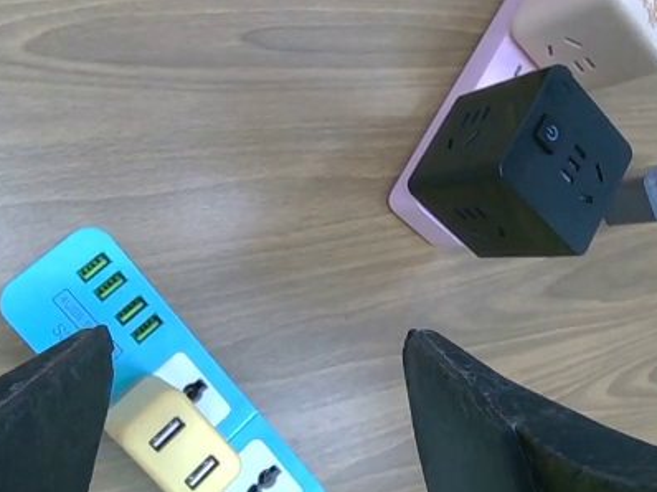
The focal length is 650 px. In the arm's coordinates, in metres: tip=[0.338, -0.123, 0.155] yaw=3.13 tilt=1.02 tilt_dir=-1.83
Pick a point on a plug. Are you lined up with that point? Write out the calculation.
Plug: at (611, 12)
Spot straight below the gripper: (164, 333)
Error right in the picture ≈ 0.178 m
Error up in the picture ≈ 0.134 m
Picture right, in the arm's axes = (cos(yaw), sin(yaw)) = (cos(3.13), sin(3.13)) = (-1.000, 0.012)
Picture up, in the arm's axes = (-sin(yaw), cos(yaw)) = (-0.012, -1.000)
Move = error right * picture right + error up * picture up = 0.178 * (-1.000, 0.012) + 0.134 * (-0.012, -1.000) = (-0.180, -0.132) m
New position = tip + move = (0.338, -0.123) + (-0.180, -0.132) = (0.158, -0.255) m
Length of the move = sqrt((-0.180)^2 + (-0.132)^2) = 0.223 m
Lined up (within 0.02 m)? 0.223 >= 0.02, so no
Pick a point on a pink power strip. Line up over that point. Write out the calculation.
Pink power strip: at (497, 61)
Spot straight below the gripper: (164, 333)
Error right in the picture ≈ 0.162 m
Error up in the picture ≈ 0.131 m
Picture right, in the arm's axes = (cos(yaw), sin(yaw)) = (cos(3.13), sin(3.13)) = (-1.000, 0.012)
Picture up, in the arm's axes = (-sin(yaw), cos(yaw)) = (-0.012, -1.000)
Move = error right * picture right + error up * picture up = 0.162 * (-1.000, 0.012) + 0.131 * (-0.012, -1.000) = (-0.164, -0.129) m
New position = tip + move = (0.338, -0.123) + (-0.164, -0.129) = (0.174, -0.252) m
Length of the move = sqrt((-0.164)^2 + (-0.129)^2) = 0.209 m
Lined up already (within 0.02 m)? 0.209 >= 0.02, so no
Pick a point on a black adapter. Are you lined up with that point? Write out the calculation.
Black adapter: at (522, 169)
Spot straight below the gripper: (164, 333)
Error right in the picture ≈ 0.125 m
Error up in the picture ≈ 0.061 m
Picture right, in the arm's axes = (cos(yaw), sin(yaw)) = (cos(3.13), sin(3.13)) = (-1.000, 0.012)
Picture up, in the arm's axes = (-sin(yaw), cos(yaw)) = (-0.012, -1.000)
Move = error right * picture right + error up * picture up = 0.125 * (-1.000, 0.012) + 0.061 * (-0.012, -1.000) = (-0.126, -0.059) m
New position = tip + move = (0.338, -0.123) + (-0.126, -0.059) = (0.212, -0.182) m
Length of the move = sqrt((-0.126)^2 + (-0.059)^2) = 0.139 m
Lined up (within 0.02 m)? 0.139 >= 0.02, so no
